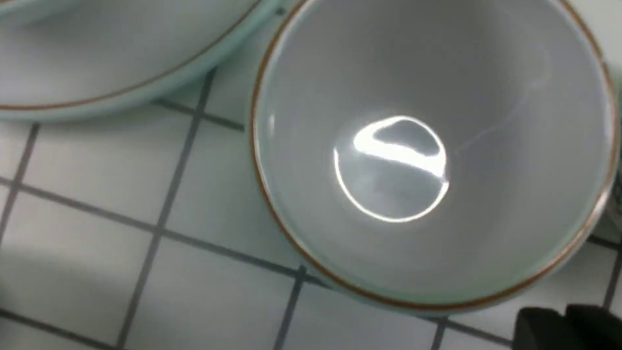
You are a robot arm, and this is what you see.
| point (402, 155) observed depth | 185 mm |
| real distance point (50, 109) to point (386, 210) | 104 mm |
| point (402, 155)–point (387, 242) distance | 28 mm |
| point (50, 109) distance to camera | 179 mm |
